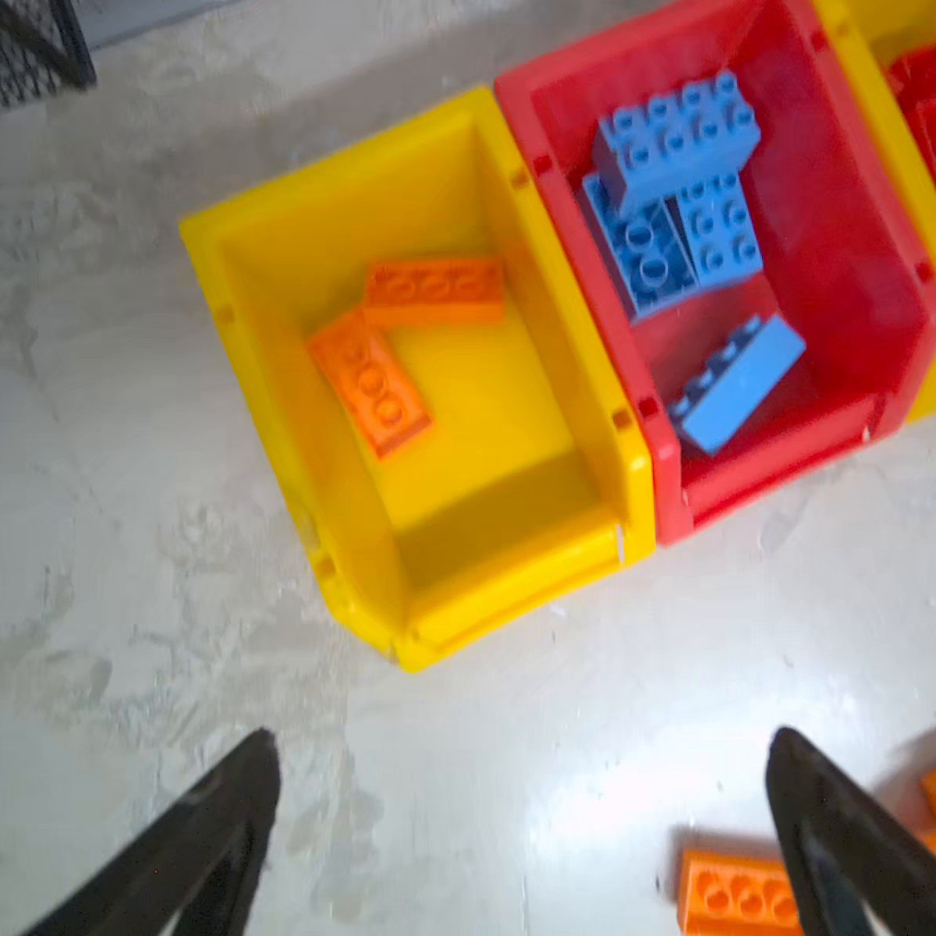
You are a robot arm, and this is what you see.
Query: Suppose the arm on whichever side of the frame is closer handles the blue two-by-four brick located at (672, 141). Is that the right-side arm?
Result: Yes.
Query: Looking from the camera, where would a wedge on the orange brick located at (350, 349) stop it from drifting sideways into the blue two-by-four brick located at (672, 141), left or right?
Result: Right.
